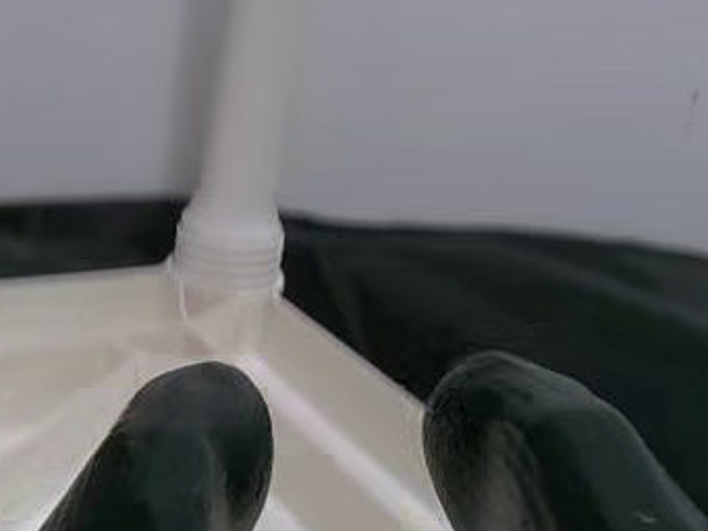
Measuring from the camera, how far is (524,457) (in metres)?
0.074

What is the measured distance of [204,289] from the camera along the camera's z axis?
1.285 ft

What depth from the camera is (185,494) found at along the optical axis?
67mm

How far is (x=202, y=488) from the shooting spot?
0.226 ft

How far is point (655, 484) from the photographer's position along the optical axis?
6.8 centimetres

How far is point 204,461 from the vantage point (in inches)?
2.85

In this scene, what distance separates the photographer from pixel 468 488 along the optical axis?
0.088 metres
